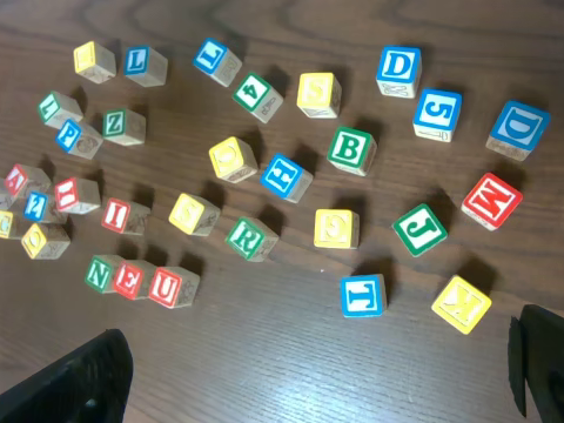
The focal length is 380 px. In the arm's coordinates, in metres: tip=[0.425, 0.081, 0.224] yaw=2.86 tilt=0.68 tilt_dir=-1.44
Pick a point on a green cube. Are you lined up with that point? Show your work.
Green cube: at (351, 154)
Where the gripper would land if it went straight down: (398, 302)
Error right in the image ≈ -0.030 m
Error up in the image ≈ 0.117 m
Image right, in the arm's axes = (cos(yaw), sin(yaw)) = (cos(2.86), sin(2.86)) = (-0.961, 0.278)
Image up, in the arm's axes = (-sin(yaw), cos(yaw)) = (-0.278, -0.961)
Move = error right × image right + error up × image up = -0.030 × (-0.961, 0.278) + 0.117 × (-0.278, -0.961) = (-0.004, -0.121) m
Goal = tip + move = (0.425, 0.081) + (-0.004, -0.121) = (0.421, -0.040) m
Distance to move = √((-0.004)² + (-0.121)²) = 0.121 m
Lined up (within 0.02 m)? 0.121 ≥ 0.02, so no
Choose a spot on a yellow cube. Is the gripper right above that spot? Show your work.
Yellow cube: at (461, 306)
Where the gripper would land if it went straight down: (398, 302)
Error right in the image ≈ 0.046 m
Error up in the image ≈ 0.000 m
Image right, in the arm's axes = (cos(yaw), sin(yaw)) = (cos(2.86), sin(2.86)) = (-0.961, 0.278)
Image up, in the arm's axes = (-sin(yaw), cos(yaw)) = (-0.278, -0.961)
Move = error right × image right + error up × image up = 0.046 × (-0.961, 0.278) + 0.000 × (-0.278, -0.961) = (-0.044, 0.013) m
Goal = tip + move = (0.425, 0.081) + (-0.044, 0.013) = (0.381, 0.094) m
Distance to move = √((-0.044)² + 0.013²) = 0.046 m
Lined up (within 0.02 m)? 0.046 ≥ 0.02, so no
